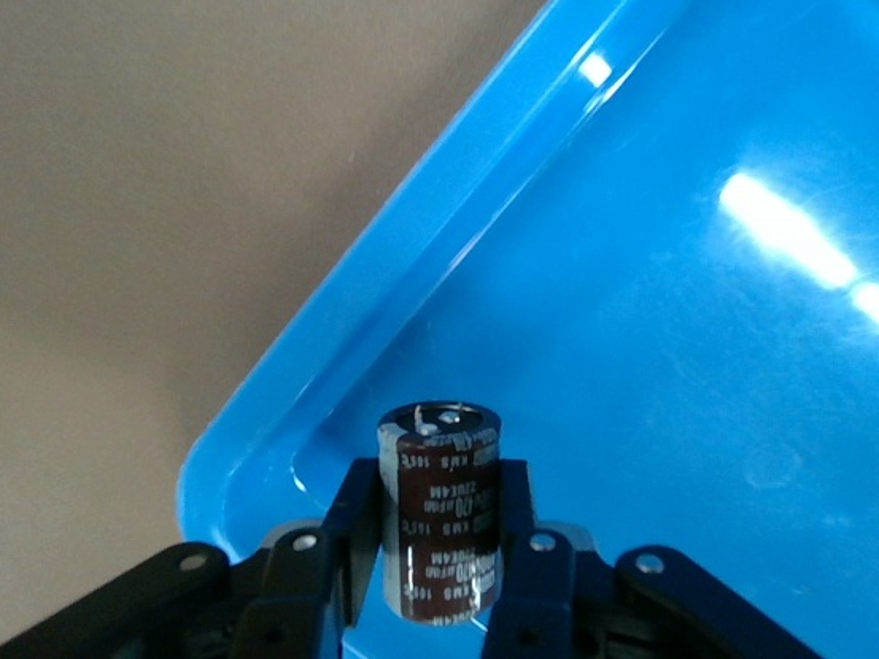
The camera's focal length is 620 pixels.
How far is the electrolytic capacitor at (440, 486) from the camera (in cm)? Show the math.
Real span ≈ 5.2 cm
Endpoints: (437, 401), (445, 625)
Span in the image = sqrt((445 - 437)^2 + (625 - 401)^2) = 224 px
Distance from the camera = focal length * real span / span in the image = 620 * 5.2 / 224 = 14.4 cm
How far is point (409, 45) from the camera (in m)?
0.167
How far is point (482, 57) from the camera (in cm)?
16.5
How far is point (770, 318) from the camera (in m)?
0.173
